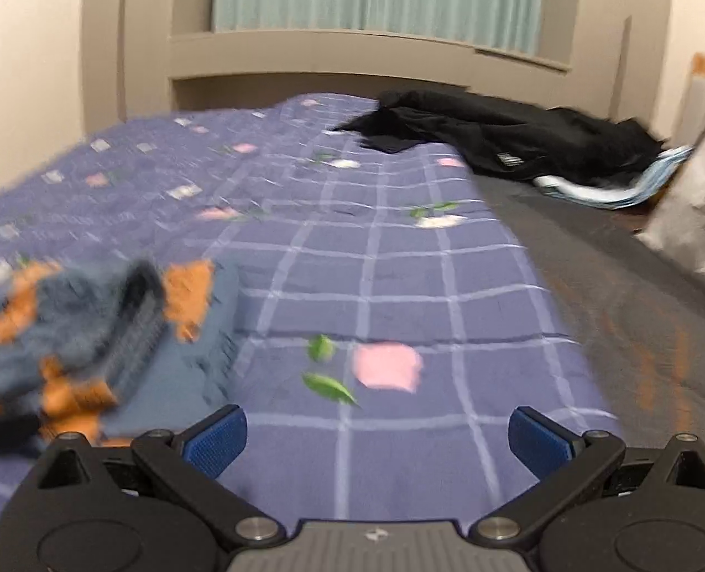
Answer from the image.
Has point (x=581, y=490) got more than 0.089 m of space between it and the camera?
1) No
2) Yes
1)
Range to the pants at (x=92, y=336)?
1) 0.10 m
2) 0.37 m
3) 0.19 m
3)
ok so point (x=471, y=215) and point (x=268, y=249), which one is further away from the camera in this shot
1) point (x=268, y=249)
2) point (x=471, y=215)
2)
What's the depth to point (x=174, y=3)?
1) 1.45 m
2) 2.30 m
3) 3.63 m
1)
Given point (x=586, y=182) and point (x=659, y=337), return the one farther from the camera.
1) point (x=586, y=182)
2) point (x=659, y=337)
1)
Distance from the pants at (x=92, y=336) to point (x=471, y=215)?
1) 0.25 m
2) 0.39 m
2)
What's the distance to point (x=280, y=173) from the camera position?
1) 1.79 m
2) 1.00 m
3) 3.20 m
4) 0.56 m
4)
Please estimate how far point (x=586, y=182) lies from point (x=174, y=3).
1) 3.40 m
2) 1.03 m
3) 1.87 m
4) 6.17 m
3)
